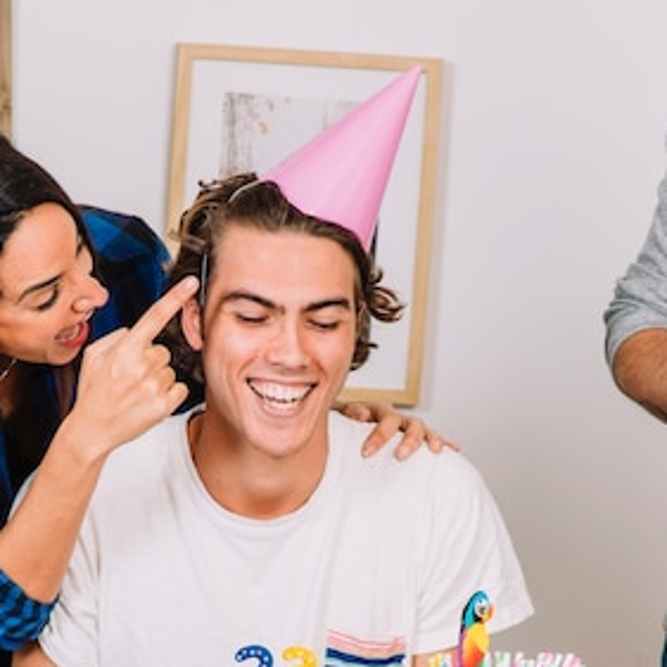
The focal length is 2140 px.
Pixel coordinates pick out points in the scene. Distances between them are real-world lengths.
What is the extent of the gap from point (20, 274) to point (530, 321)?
1350mm

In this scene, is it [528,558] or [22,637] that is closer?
[22,637]

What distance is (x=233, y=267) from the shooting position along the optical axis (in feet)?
7.96

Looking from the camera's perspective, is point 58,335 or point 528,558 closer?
point 58,335

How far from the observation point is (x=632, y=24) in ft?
11.8

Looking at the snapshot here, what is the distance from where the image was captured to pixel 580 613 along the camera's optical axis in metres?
3.66

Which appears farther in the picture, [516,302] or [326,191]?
[516,302]

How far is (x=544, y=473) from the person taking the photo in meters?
3.64

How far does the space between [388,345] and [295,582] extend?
123cm

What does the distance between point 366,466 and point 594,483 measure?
126 cm

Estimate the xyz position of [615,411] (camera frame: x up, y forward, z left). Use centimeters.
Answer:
(-13, 364, -48)

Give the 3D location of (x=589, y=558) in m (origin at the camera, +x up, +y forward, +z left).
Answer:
(-0.38, 3.66, -0.44)

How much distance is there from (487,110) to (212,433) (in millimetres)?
1280

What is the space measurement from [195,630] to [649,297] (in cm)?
80

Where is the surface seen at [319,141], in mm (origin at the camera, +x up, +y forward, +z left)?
(217, 2436, 16)

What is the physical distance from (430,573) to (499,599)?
8cm

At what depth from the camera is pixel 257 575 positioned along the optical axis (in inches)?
94.2

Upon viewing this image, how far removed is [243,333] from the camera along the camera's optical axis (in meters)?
2.40

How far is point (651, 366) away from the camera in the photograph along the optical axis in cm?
268

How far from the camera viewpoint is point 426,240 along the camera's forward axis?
357cm

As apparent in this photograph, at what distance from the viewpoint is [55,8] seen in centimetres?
349
